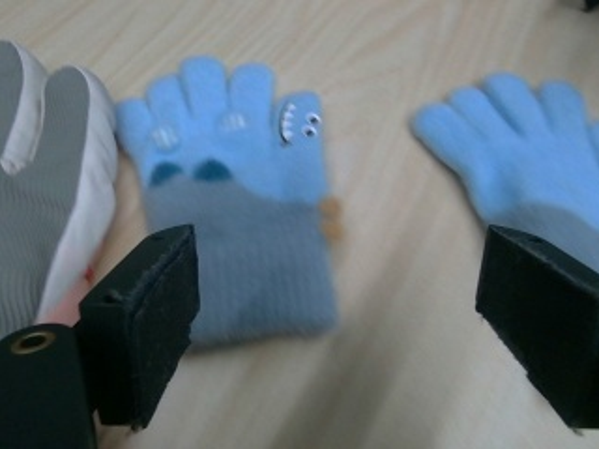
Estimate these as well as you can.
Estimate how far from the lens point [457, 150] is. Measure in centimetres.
16.3 centimetres
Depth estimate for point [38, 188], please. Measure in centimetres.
13.7 centimetres
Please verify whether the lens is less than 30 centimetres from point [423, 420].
yes
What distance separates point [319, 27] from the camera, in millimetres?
211 millimetres
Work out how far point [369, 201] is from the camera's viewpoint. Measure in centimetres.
16.1 centimetres
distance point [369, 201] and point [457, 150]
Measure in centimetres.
4.1 centimetres
